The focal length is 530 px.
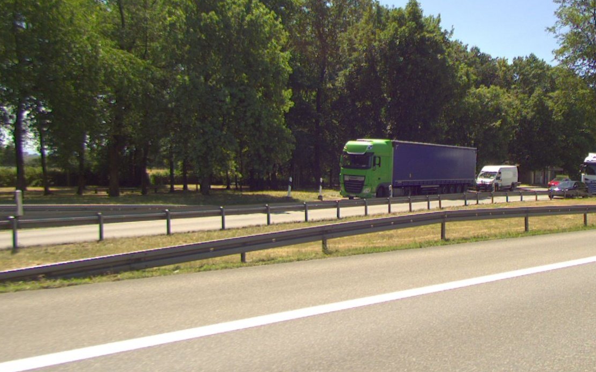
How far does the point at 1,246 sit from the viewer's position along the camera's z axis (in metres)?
12.6

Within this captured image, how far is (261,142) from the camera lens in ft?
96.5

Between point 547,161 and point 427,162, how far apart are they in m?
37.6

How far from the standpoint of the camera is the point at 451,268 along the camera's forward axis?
29.2 ft

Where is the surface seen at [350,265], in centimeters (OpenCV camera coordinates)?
(93, 135, 932)

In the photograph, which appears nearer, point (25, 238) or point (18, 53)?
point (25, 238)

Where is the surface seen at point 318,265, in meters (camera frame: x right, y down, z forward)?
(0.38, 1.34, 9.28)

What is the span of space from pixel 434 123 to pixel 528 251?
41.2 metres

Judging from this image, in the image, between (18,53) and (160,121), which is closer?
(18,53)

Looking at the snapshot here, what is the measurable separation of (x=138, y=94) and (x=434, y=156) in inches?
841

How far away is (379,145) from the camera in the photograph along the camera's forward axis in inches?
1314

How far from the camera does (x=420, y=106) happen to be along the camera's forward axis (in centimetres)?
4490

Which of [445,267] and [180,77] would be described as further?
[180,77]

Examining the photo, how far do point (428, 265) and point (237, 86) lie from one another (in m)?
21.1

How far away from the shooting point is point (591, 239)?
42.2 feet

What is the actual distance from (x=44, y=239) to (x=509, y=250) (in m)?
11.7

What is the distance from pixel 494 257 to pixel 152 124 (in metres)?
22.8

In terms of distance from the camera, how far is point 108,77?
90.0 feet

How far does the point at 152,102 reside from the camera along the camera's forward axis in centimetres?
2895

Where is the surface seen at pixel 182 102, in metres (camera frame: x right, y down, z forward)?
(-5.75, -4.07, 27.72)

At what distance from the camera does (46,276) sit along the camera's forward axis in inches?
332

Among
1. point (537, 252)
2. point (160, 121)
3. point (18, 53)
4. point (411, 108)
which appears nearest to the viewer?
point (537, 252)

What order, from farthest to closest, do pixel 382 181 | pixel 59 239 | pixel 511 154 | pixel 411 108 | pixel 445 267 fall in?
pixel 511 154 → pixel 411 108 → pixel 382 181 → pixel 59 239 → pixel 445 267
